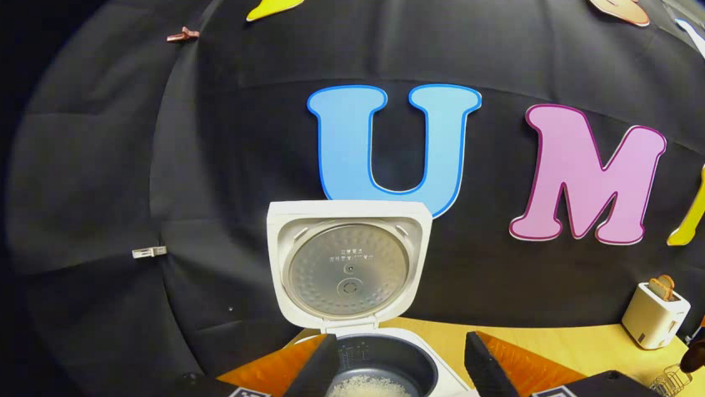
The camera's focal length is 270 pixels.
The image puts the tabletop located at x=585, y=344 at a depth of 15.6 inches.
Point x=412, y=204 is at a depth of 15.8 inches.
Seen from the camera, point x=558, y=145 lies at a depth of 14.7 inches.
